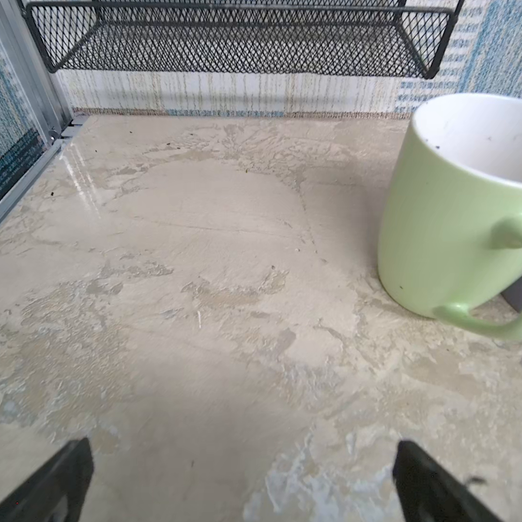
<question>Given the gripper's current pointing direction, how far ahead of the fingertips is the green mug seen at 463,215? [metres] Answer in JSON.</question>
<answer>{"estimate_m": 0.069}</answer>
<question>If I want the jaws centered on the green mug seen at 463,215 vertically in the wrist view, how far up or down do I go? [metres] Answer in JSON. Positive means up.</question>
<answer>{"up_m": 0.035}</answer>
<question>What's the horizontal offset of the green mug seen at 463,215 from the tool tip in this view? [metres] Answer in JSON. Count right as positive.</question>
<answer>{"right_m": 0.099}</answer>
